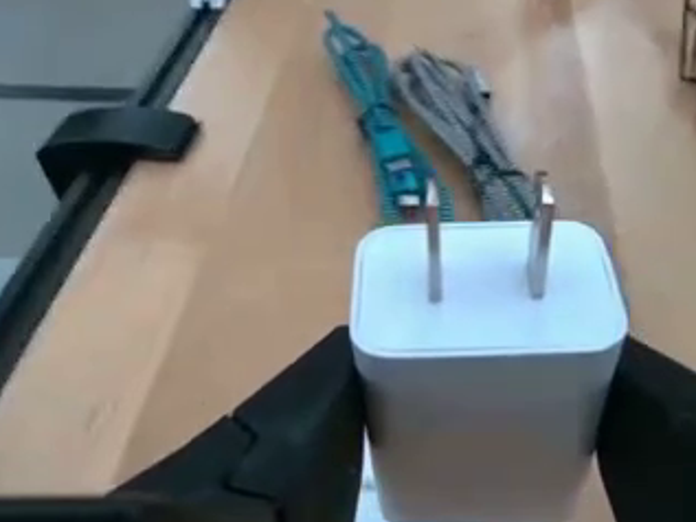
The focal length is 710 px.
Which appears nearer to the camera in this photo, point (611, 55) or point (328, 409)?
point (328, 409)

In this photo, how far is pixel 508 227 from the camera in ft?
0.30

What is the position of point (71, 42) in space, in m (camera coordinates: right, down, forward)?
(-0.812, -0.647, 2.149)

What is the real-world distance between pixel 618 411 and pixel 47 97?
2072mm

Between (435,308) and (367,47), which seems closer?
(435,308)

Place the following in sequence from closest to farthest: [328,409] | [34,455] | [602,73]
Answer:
[328,409] < [34,455] < [602,73]

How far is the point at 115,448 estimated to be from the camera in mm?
199

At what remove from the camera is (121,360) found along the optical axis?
0.722 ft

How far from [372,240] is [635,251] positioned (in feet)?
0.54

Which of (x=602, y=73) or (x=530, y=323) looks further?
(x=602, y=73)

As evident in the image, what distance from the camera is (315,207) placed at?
26.3 centimetres

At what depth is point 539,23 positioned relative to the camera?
13.69 inches

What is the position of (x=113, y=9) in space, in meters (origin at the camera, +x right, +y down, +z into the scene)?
(-0.738, -0.796, 2.286)

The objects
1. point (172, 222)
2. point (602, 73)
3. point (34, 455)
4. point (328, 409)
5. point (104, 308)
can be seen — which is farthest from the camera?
point (602, 73)

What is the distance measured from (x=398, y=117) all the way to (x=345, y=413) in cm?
22.3

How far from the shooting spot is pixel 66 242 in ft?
0.86

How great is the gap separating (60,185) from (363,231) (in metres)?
0.13

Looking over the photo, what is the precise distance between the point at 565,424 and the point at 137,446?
0.460 ft

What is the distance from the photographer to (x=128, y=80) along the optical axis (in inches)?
77.10

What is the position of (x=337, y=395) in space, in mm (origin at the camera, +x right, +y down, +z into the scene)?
(-1, 15, 82)

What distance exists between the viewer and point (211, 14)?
0.38m

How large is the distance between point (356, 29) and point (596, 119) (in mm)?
134

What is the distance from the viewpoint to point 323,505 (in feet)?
0.25
